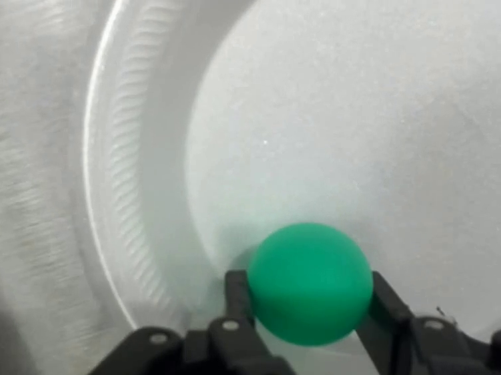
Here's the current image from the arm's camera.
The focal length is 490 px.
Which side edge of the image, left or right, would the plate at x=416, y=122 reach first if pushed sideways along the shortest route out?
Right.
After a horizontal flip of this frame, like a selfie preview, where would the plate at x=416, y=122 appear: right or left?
Left.
